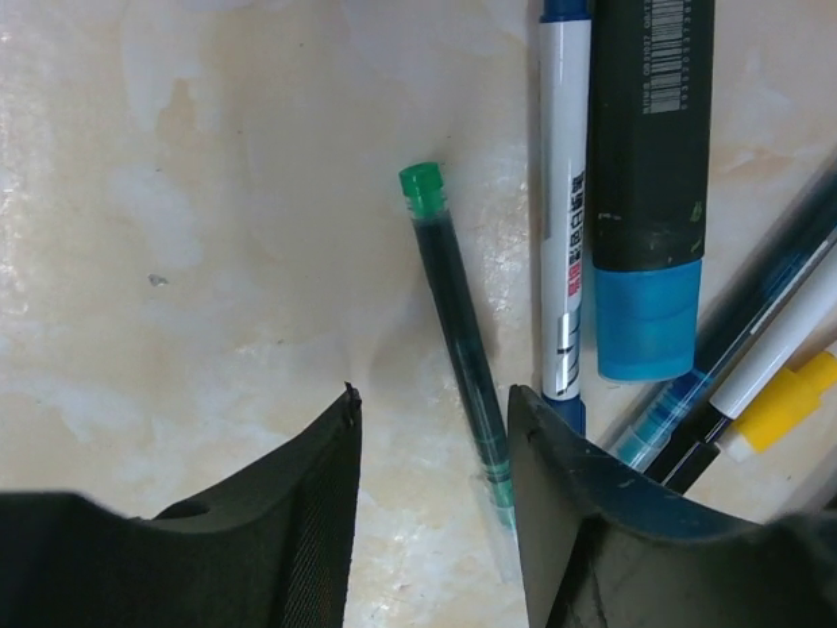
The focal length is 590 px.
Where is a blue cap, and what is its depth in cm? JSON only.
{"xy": [645, 300], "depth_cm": 14.2}
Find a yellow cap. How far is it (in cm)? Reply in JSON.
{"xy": [785, 404], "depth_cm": 17.1}
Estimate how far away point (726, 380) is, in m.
0.17
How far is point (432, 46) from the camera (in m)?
0.12
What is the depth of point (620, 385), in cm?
17.2
